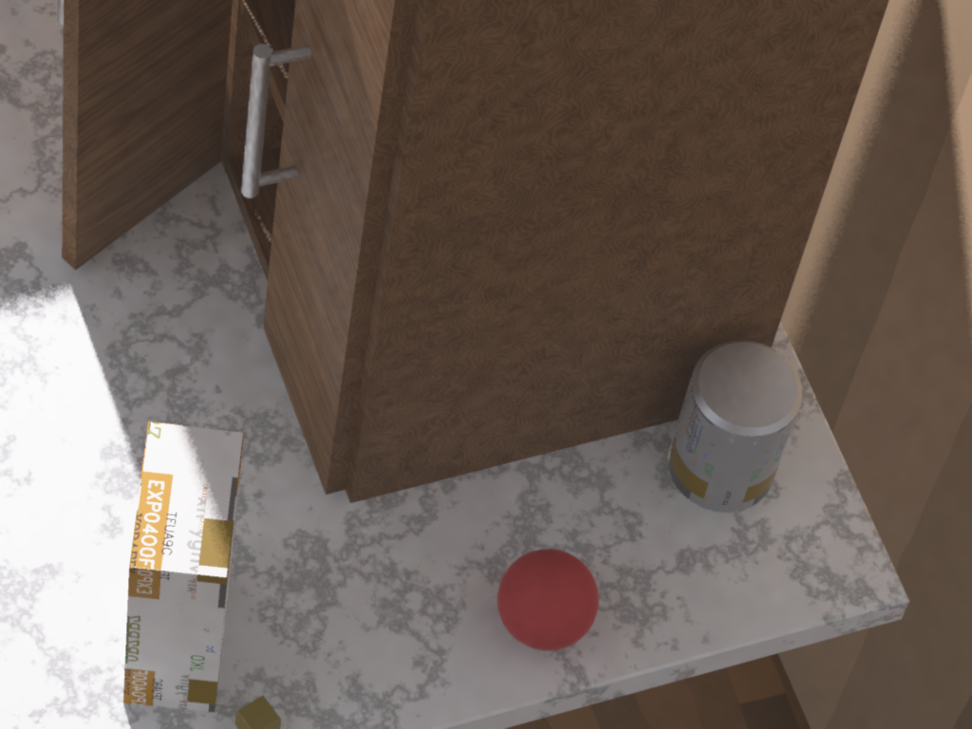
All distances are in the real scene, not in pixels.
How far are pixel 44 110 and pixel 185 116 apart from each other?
15.2cm

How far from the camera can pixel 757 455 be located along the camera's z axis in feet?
7.330

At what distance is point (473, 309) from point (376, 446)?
0.153m

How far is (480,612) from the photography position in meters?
2.240

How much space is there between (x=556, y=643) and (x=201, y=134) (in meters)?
0.447

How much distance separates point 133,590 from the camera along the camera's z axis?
2.046 m

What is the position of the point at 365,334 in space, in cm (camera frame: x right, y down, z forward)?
(-7.5, -1.9, 210.9)

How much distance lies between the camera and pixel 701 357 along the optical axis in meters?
2.238

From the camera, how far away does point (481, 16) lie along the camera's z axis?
6.046ft

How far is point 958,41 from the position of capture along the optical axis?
8.147 feet

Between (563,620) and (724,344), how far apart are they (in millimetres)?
218

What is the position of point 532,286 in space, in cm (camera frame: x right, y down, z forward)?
(2.9, -4.9, 211.1)

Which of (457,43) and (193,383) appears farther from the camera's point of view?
(193,383)

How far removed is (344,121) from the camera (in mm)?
1985

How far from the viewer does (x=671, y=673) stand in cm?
224.7

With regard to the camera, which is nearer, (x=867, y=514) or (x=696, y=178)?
(x=696, y=178)

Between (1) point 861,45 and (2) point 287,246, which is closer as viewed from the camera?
(1) point 861,45
